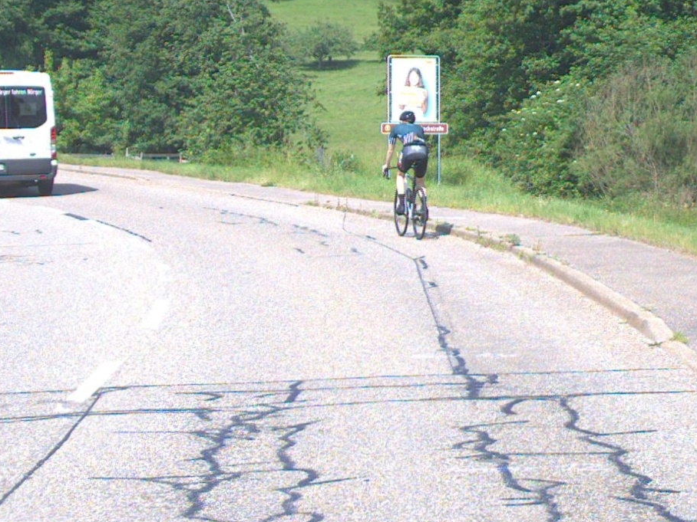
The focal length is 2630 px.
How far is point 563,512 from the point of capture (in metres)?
10.4

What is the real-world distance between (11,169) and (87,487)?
3893 centimetres

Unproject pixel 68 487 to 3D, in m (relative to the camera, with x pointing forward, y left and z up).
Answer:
(11.52, 1.22, -0.98)

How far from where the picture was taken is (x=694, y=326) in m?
18.3

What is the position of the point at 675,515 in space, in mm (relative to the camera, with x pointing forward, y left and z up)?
(10230, -1272, -983)

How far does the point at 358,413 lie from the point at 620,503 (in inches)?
144

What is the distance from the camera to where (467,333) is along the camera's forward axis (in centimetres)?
1900

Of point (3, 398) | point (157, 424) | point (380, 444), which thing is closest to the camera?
point (380, 444)

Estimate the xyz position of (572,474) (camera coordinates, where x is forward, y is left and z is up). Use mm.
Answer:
(11412, -970, -920)

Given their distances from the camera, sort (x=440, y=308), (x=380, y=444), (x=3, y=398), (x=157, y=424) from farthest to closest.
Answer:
(x=440, y=308) → (x=3, y=398) → (x=157, y=424) → (x=380, y=444)

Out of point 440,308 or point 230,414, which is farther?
point 440,308

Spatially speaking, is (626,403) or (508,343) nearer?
(626,403)

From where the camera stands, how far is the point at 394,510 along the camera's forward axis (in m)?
10.5

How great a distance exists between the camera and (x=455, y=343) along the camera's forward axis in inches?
711

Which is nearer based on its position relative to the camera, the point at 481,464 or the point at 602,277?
the point at 481,464

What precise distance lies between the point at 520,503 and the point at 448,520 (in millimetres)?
498

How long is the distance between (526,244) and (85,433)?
17150 mm

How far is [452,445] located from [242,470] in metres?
1.18

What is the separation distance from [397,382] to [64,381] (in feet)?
7.28

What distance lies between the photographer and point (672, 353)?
16971 millimetres

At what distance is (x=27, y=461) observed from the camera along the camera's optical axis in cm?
1263

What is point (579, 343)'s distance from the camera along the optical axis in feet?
58.4

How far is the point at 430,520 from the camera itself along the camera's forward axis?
33.7ft
